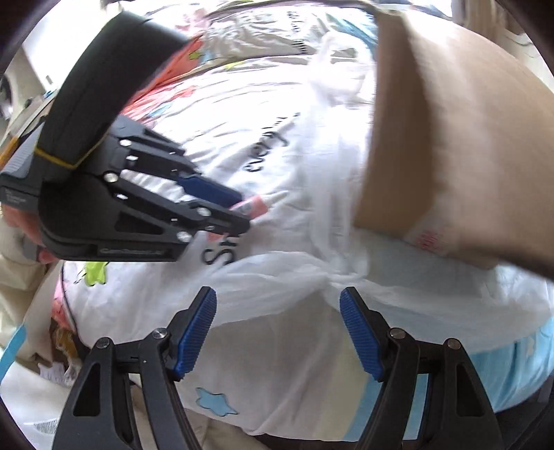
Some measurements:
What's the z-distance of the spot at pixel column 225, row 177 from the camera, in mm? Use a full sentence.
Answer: From where the picture was taken, the spot at pixel column 225, row 177 is about 206 millimeters away.
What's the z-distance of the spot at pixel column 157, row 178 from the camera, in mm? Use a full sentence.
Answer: From where the picture was taken, the spot at pixel column 157, row 178 is about 230 millimeters away.
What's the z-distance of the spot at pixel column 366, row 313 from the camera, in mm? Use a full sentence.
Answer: From where the picture was taken, the spot at pixel column 366, row 313 is about 87 millimeters away.
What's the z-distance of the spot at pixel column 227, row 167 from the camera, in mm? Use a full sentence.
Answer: From where the picture was taken, the spot at pixel column 227, row 167 is about 210 millimeters away.
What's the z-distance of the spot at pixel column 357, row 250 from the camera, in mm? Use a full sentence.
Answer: From where the picture was taken, the spot at pixel column 357, row 250 is about 152 millimeters away.
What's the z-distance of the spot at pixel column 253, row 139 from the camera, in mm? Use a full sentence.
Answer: From where the picture was taken, the spot at pixel column 253, row 139 is about 224 millimeters away.
